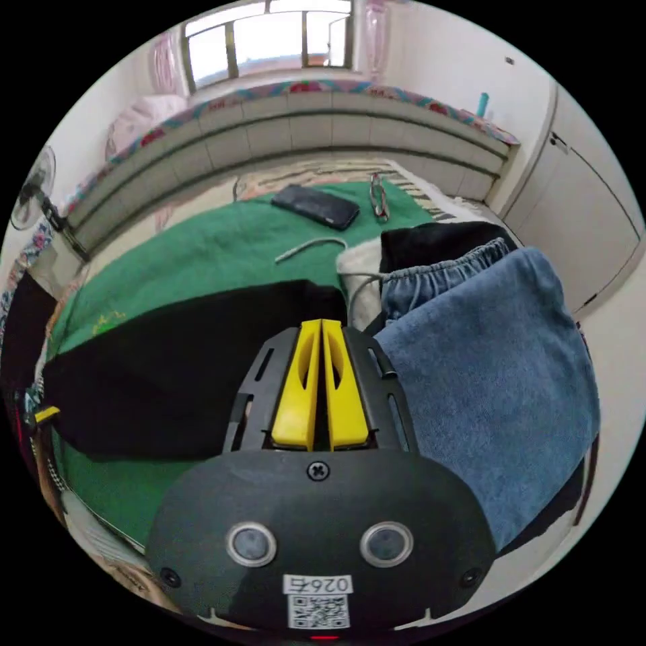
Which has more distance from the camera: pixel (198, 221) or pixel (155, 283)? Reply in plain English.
Looking at pixel (155, 283) and pixel (198, 221), the one further back is pixel (198, 221).
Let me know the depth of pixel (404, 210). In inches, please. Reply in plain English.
From the viewpoint of this photo, pixel (404, 210) is 14.7 in away.
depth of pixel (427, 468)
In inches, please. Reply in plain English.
From the viewpoint of this photo, pixel (427, 468) is 1.7 in away.
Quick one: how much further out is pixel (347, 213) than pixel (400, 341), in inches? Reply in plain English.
The range offset of pixel (347, 213) beyond pixel (400, 341) is 7.8 in.
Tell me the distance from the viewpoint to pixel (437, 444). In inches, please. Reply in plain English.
From the viewpoint of this photo, pixel (437, 444) is 5.7 in away.
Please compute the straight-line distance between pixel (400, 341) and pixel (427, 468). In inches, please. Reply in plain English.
Taking depth into account, pixel (400, 341) and pixel (427, 468) are 4.9 in apart.
